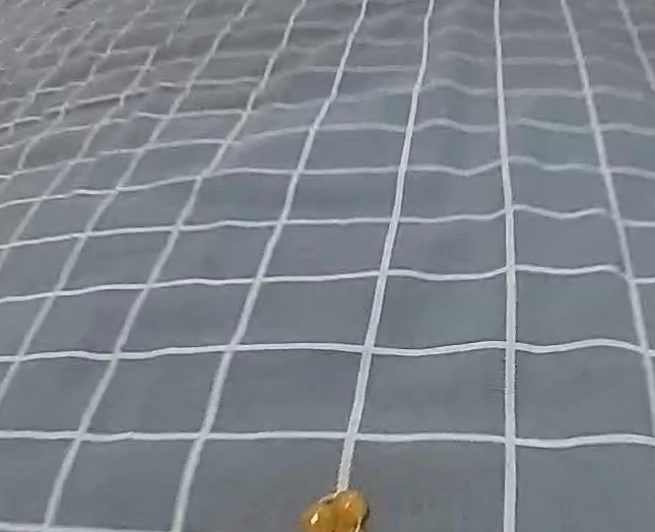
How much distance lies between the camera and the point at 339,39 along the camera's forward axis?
0.409 m

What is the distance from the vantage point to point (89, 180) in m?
0.331

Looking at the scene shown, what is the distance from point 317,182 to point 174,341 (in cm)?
10.4

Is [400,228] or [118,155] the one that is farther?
[118,155]

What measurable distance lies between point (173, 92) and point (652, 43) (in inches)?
12.44

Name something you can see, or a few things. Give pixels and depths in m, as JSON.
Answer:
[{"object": "grey checked bedspread", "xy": [523, 204], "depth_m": 0.259}]

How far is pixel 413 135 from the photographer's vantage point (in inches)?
12.25

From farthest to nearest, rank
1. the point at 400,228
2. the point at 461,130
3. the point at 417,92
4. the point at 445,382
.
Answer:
the point at 417,92, the point at 461,130, the point at 400,228, the point at 445,382

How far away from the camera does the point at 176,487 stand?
184mm

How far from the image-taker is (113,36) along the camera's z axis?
1.592 feet

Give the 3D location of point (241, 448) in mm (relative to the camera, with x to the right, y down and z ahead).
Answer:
(-28, 56, 191)

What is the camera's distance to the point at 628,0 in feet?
1.391

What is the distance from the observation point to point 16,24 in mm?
596

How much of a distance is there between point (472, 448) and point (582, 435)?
0.035 m

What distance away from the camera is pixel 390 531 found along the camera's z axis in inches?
6.43

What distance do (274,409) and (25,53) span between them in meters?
0.490

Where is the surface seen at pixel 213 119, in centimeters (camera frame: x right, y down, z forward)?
(-6.7, -8.7, 35.6)

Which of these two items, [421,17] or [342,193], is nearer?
[342,193]
